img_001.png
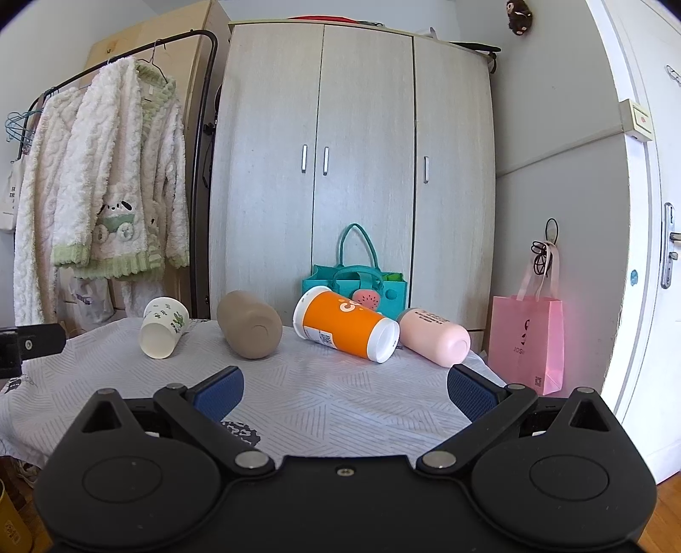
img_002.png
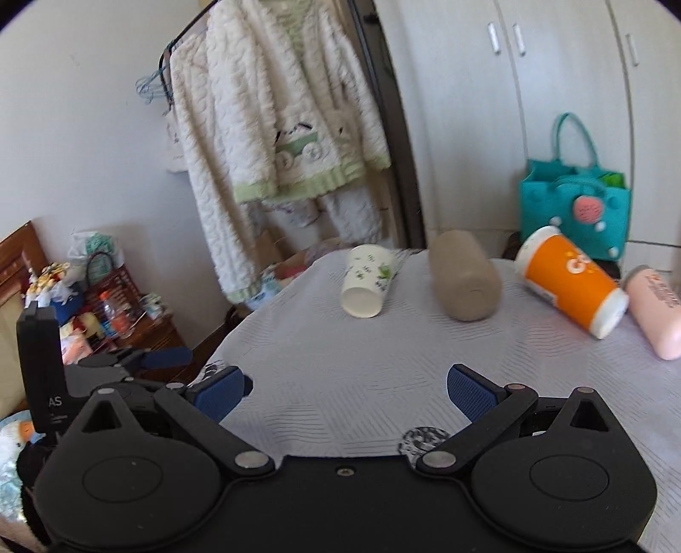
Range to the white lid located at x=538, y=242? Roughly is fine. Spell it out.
Thirty-two centimetres
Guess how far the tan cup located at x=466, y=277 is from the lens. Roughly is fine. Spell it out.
Thirty-one centimetres
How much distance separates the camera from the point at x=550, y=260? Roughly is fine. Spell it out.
Thirty centimetres
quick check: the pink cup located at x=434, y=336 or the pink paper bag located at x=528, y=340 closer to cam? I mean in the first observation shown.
The pink cup
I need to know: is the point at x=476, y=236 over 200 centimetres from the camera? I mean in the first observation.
No
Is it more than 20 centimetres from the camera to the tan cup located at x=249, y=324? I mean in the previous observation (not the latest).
Yes
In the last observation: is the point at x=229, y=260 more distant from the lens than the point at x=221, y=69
Yes
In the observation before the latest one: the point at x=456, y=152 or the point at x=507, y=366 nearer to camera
The point at x=507, y=366
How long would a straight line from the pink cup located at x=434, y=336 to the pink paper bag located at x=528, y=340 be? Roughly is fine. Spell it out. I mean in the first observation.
Fifty-nine centimetres
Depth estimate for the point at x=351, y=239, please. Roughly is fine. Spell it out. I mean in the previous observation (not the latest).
One hundred five centimetres
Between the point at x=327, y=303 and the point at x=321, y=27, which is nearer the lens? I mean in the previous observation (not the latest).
The point at x=327, y=303
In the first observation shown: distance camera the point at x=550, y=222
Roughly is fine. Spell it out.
Eighty-one centimetres
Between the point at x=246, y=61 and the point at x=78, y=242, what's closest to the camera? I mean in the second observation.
The point at x=246, y=61
